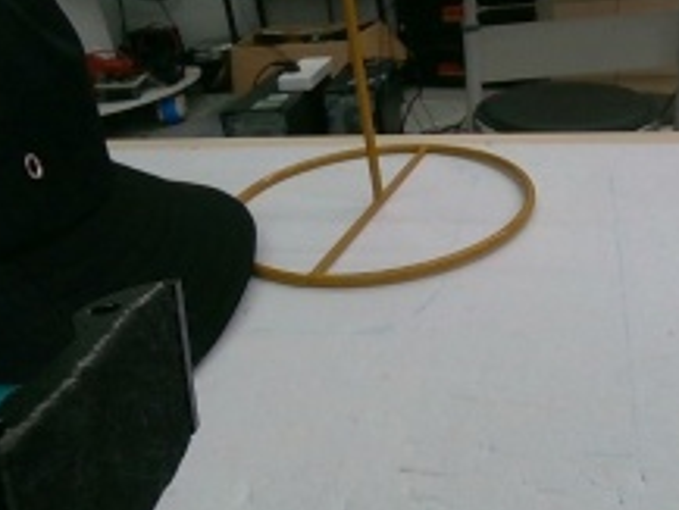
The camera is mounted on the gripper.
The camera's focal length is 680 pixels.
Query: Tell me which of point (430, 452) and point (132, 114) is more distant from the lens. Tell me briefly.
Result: Comparing point (132, 114) and point (430, 452), the more distant object is point (132, 114).
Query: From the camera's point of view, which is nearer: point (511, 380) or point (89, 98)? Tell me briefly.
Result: Of point (89, 98) and point (511, 380), the one nearer the lens is point (511, 380).
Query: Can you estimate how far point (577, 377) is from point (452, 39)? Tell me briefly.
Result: Measured point to point, point (452, 39) and point (577, 377) are 2688 millimeters apart.
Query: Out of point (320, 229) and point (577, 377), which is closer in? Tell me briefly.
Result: From the camera's viewpoint, the closer of point (320, 229) and point (577, 377) is point (577, 377).
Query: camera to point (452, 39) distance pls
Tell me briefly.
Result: Point (452, 39) lies at roughly 2708 millimeters from the camera.
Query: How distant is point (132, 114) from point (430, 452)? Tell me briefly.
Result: Point (430, 452) and point (132, 114) sit about 2970 millimeters from each other.
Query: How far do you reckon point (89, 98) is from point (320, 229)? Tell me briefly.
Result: The distance of point (89, 98) from point (320, 229) is about 116 millimeters.
